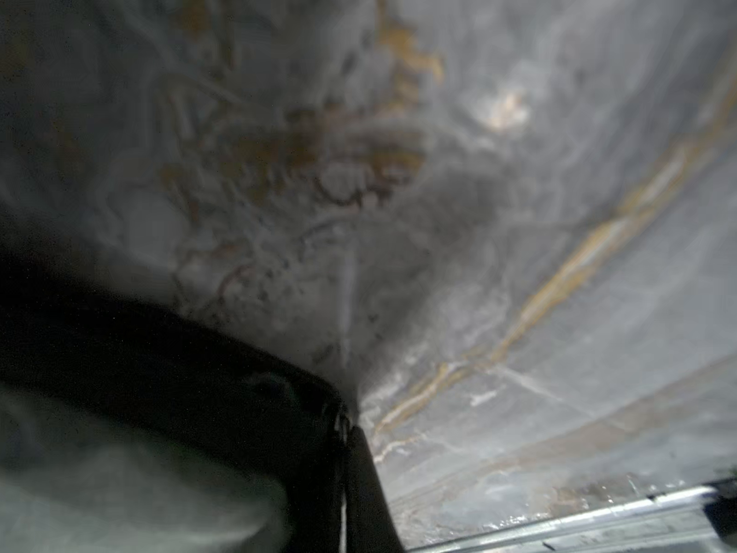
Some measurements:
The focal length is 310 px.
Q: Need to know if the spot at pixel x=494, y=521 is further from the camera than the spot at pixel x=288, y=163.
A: Yes
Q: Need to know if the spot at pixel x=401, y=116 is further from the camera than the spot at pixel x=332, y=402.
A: No
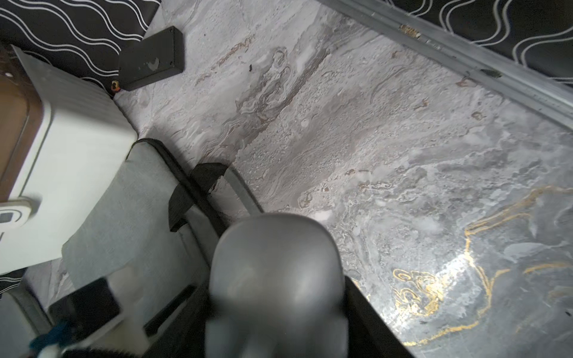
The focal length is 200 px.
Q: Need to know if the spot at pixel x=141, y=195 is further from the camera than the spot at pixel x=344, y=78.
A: Yes
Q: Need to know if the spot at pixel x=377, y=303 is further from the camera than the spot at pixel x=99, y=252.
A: No
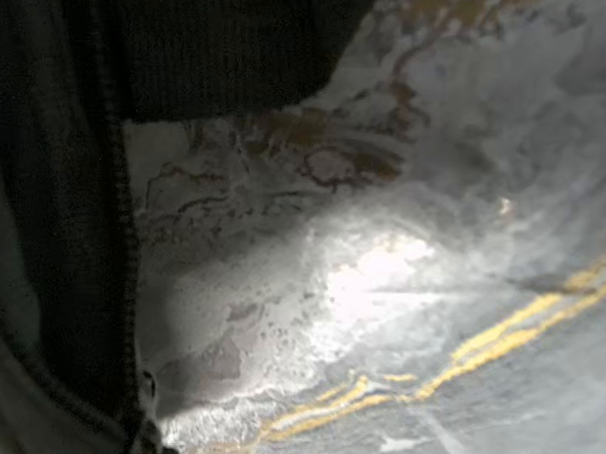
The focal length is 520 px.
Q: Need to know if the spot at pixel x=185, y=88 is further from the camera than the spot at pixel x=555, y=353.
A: No
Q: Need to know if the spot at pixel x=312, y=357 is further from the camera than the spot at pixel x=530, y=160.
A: Yes
